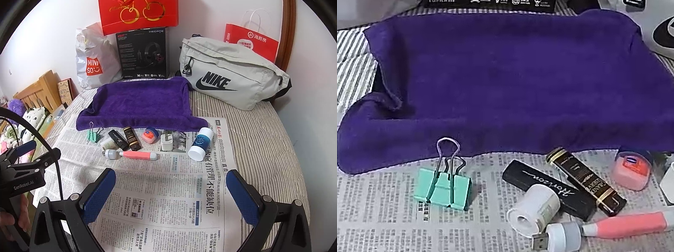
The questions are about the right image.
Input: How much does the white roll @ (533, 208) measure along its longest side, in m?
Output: Probably 0.042 m.
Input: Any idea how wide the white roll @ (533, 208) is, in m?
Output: Approximately 0.028 m.
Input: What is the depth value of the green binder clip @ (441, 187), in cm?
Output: I'd say 27.8 cm.
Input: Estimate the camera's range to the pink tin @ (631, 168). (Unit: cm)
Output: I'd say 28.4 cm.
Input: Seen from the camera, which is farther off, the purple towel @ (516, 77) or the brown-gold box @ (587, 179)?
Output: Looks like the purple towel.
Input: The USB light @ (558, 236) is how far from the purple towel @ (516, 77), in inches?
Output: It's about 8.4 in.
